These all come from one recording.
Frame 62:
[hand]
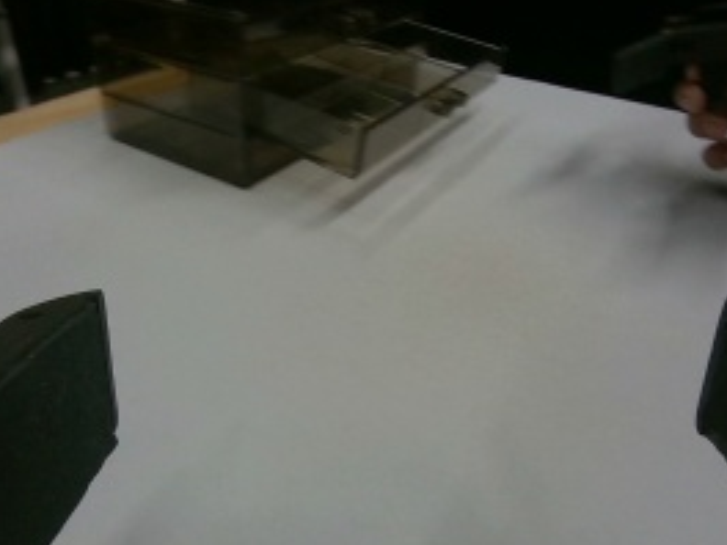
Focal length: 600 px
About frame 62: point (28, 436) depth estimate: 70 mm.
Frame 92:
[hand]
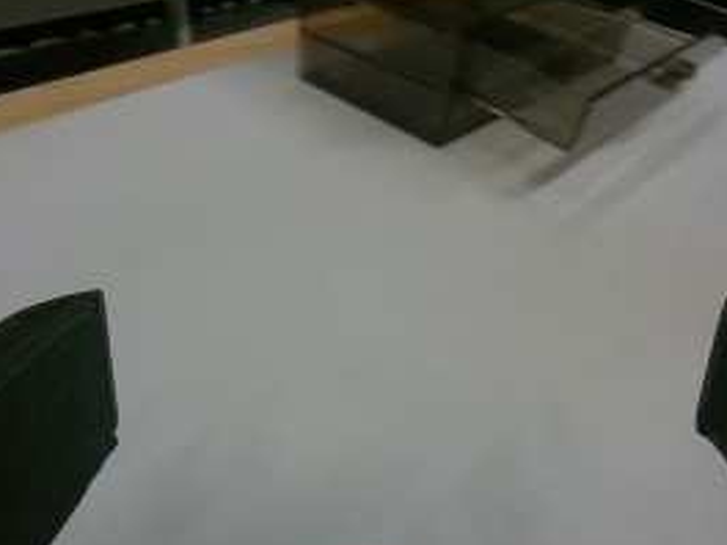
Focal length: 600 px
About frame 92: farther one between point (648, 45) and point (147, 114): Point (648, 45).
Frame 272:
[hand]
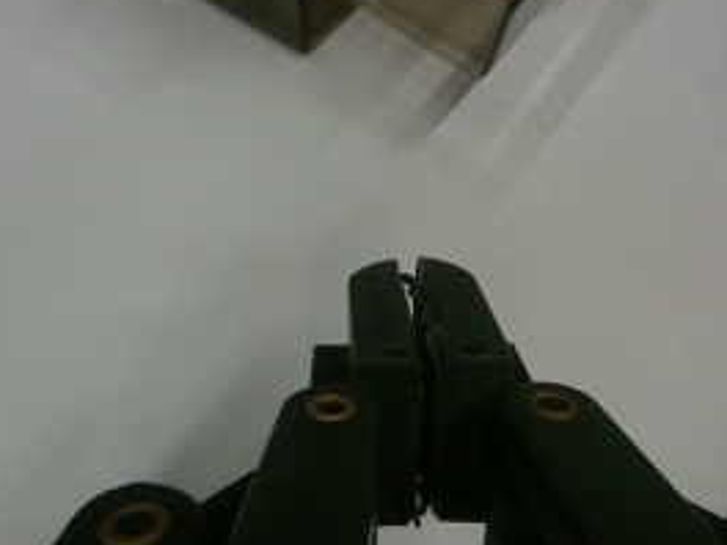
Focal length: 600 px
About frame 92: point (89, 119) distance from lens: 359 mm.
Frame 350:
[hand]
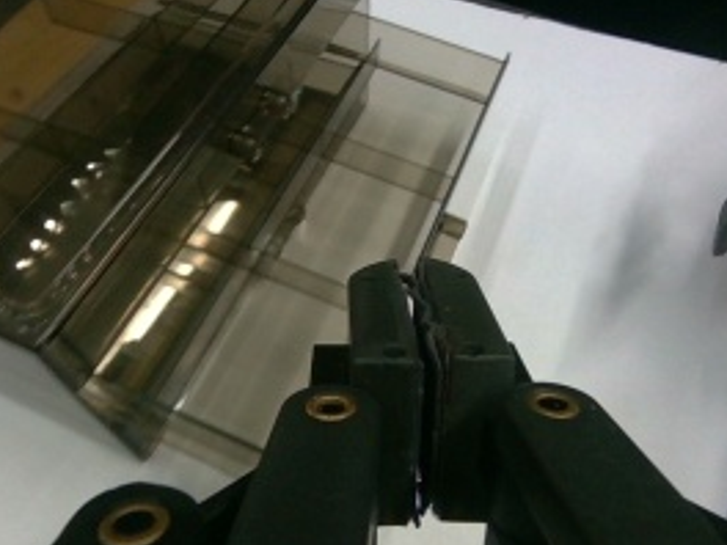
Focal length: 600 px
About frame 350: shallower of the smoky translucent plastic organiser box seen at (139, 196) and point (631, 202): The smoky translucent plastic organiser box seen at (139, 196).
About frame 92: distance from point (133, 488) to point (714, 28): 471 mm.
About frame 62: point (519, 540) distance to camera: 197 mm.
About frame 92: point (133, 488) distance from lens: 182 mm.
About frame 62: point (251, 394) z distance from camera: 239 mm.
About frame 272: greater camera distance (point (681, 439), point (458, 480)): Point (681, 439).
